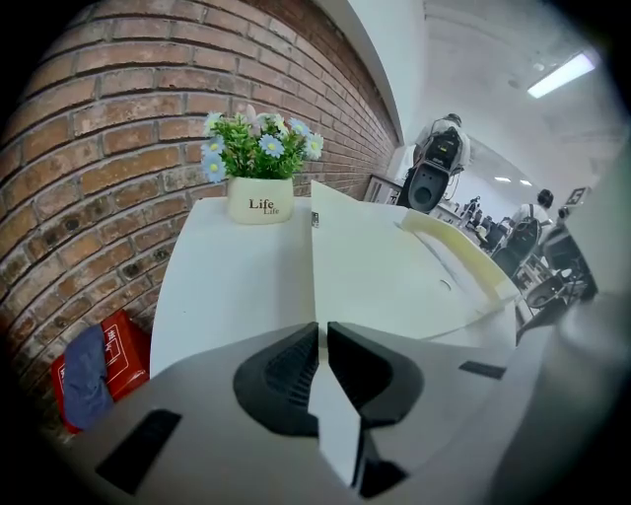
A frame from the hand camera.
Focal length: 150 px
Between the point at (285, 270) and the point at (284, 311), what's the distance (centimeters)? Reply in plain English.
Just about 5.6 centimetres.

Between the point at (415, 262) and the point at (338, 179), what's the distance (centimeters)? Reply in plain English.
Just about 93.6 centimetres.

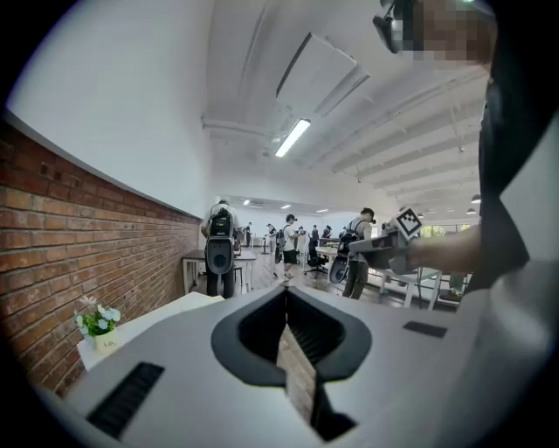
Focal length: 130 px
Between the point at (392, 159) and the point at (228, 121), what's the distance (centimeters)? Reply in plain English.
Just about 462.2 centimetres.

Between the point at (239, 184) and the point at (197, 238), what's the distance (centimeters)? Reply in plain English.
Just about 183.3 centimetres.

